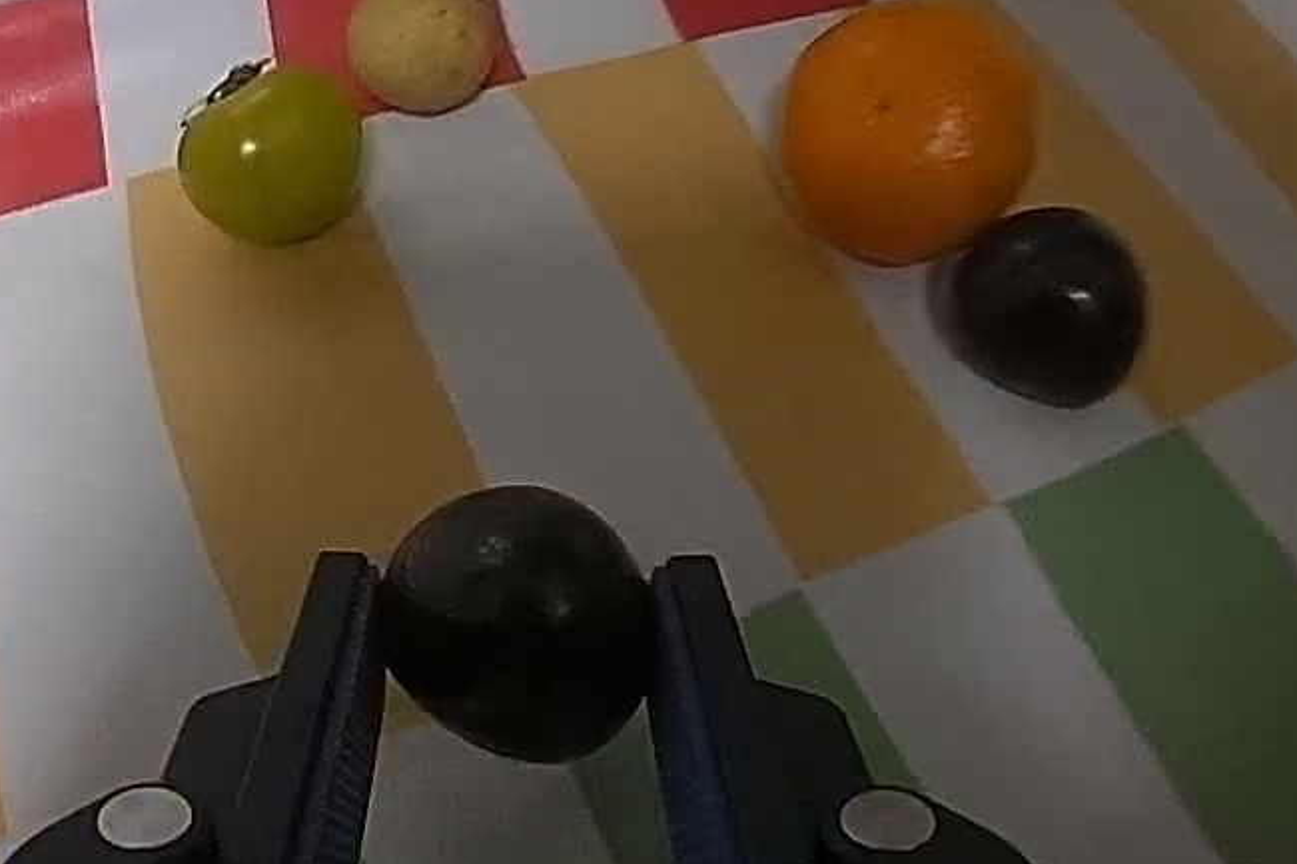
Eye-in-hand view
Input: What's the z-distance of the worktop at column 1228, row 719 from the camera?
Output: It's roughly 13.6 cm from the lens.
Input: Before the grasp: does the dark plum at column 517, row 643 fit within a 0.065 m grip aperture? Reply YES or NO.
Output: YES
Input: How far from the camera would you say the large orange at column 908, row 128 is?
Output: 17.2 cm from the camera.
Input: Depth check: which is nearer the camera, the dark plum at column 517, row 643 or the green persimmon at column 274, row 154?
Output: I'd say the dark plum.
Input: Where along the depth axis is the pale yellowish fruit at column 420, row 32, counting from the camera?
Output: Its depth is about 20.4 cm.
